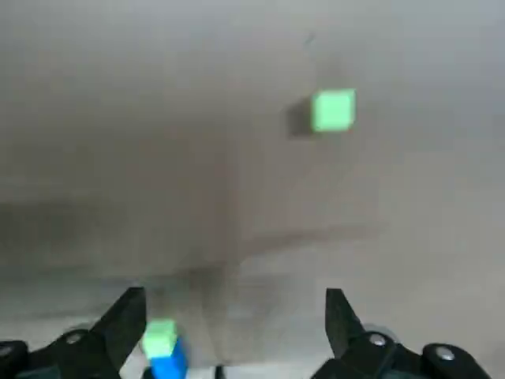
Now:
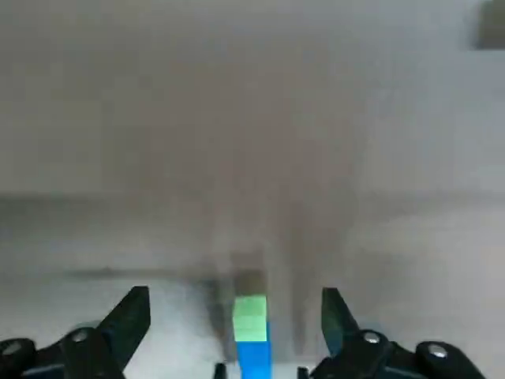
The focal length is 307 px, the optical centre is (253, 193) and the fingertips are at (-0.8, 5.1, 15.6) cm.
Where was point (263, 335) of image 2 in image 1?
[167, 351]
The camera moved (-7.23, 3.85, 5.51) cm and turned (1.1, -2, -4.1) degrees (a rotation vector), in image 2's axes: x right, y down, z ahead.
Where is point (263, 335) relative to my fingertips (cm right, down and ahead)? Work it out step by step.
In image 1: (167, 351)
Lens distortion: small
Corrected for the turn = (167, 351) rotated by (-1.1, 2, 4.1) degrees = (166, 351)
Disparity in x = 166 - 263 = -97 px
Pixels from centre = 166 - 253 = -87 px
Depth = (focal length * move right - pixels from centre * move ahead) / disparity = (307 * (-7.23) - (-87) * 5.51) / (-97) = (-2219.61 - (-479.37)) / (-97) = -1740.24 / (-97) = 17.9 cm
Right of the camera = (x - centre x) * depth / focal length = (263 - 253) * 17.9 / 307 = 0.6 cm
Down from the camera = (y - centre y) * depth / focal length = (335 - 193) * 17.9 / 307 = 8.3 cm
From the fingertips = (right, down, depth) - fingertips = (0.6, 8.3, 17.9) - (-0.8, 5.1, 15.6) = (1.4, 3.2, 2.3) cm
Between the fingers? no
